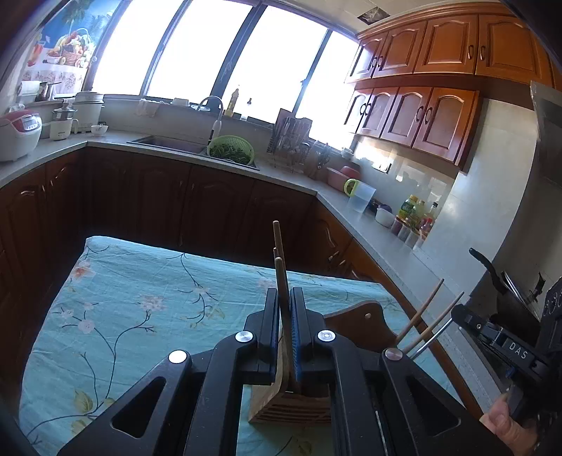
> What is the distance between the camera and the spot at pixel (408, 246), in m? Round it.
0.96
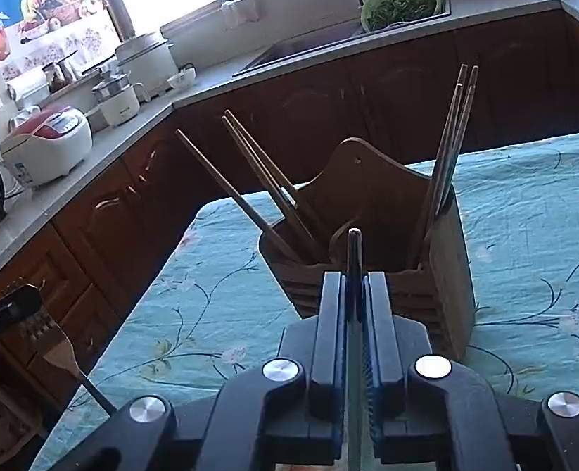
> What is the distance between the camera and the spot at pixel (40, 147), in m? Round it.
1.19
